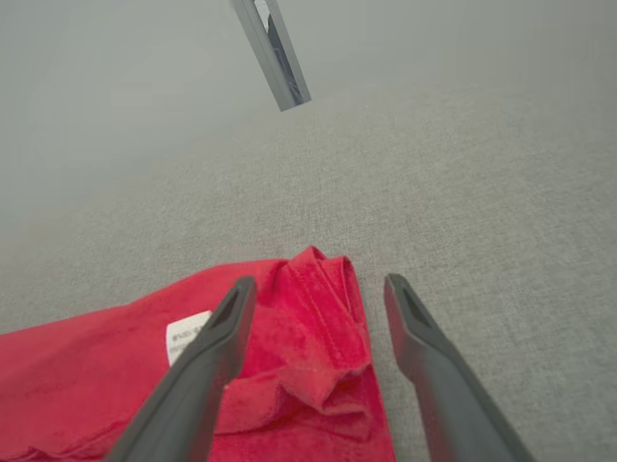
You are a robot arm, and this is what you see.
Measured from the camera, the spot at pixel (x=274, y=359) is 13.3 cm away.
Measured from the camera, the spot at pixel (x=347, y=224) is 19.3 cm away.
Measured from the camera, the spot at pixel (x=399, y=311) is 8.6 cm away.
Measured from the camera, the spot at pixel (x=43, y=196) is 79.1 cm away.
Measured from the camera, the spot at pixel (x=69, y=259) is 29.5 cm away.
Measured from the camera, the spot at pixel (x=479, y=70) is 28.5 cm away.
